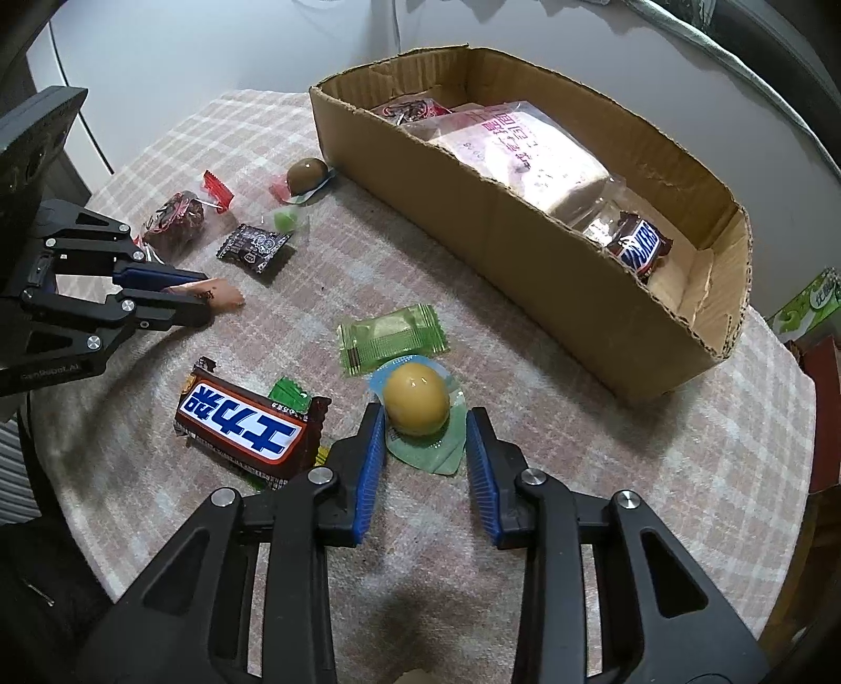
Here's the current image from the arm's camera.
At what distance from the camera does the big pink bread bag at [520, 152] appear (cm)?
~14.6 centimeters.
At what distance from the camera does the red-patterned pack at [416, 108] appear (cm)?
~17.3 centimeters.
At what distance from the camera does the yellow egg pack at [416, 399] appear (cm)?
~11.4 centimeters.
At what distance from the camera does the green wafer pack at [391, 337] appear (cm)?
~14.4 centimeters.
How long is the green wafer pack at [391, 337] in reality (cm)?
~4.7 centimeters.
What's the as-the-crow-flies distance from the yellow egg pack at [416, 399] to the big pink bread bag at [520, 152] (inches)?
~5.3 inches.
